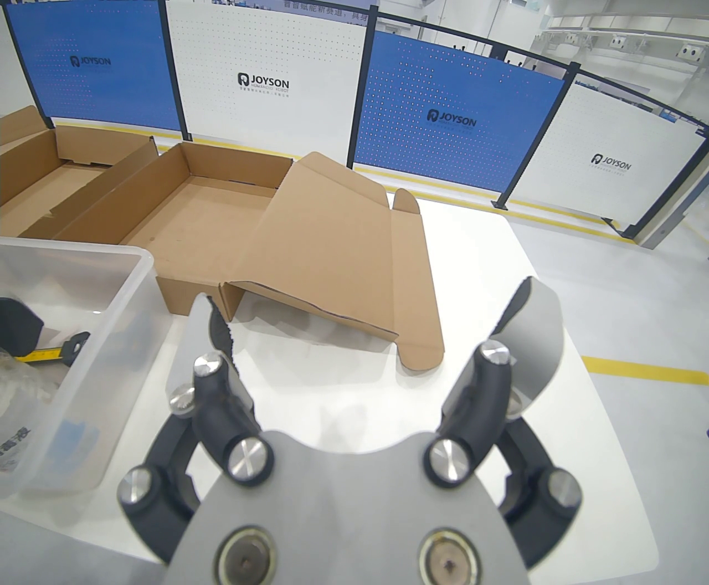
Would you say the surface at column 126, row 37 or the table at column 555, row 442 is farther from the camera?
The surface at column 126, row 37

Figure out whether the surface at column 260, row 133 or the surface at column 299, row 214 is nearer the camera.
The surface at column 299, row 214

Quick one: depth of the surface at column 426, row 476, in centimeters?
Around 5.4 centimetres

